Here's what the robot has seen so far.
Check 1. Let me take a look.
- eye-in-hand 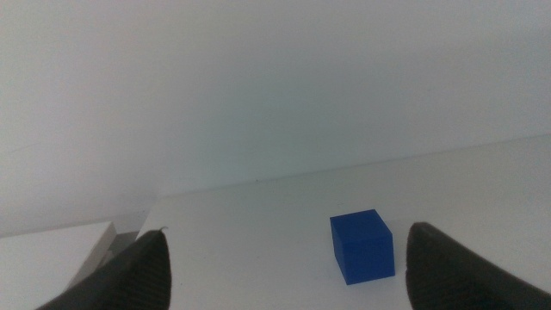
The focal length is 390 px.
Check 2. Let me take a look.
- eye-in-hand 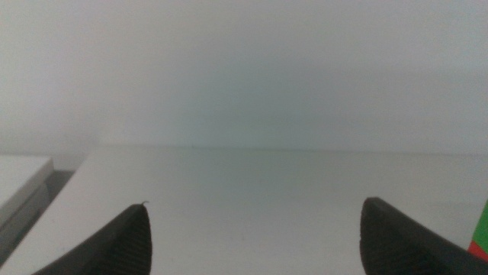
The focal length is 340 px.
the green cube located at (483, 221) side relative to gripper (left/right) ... right
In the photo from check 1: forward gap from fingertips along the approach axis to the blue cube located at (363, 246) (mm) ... 219
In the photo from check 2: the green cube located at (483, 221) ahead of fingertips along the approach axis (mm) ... 183
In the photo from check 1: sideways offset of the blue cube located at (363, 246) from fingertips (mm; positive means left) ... -81
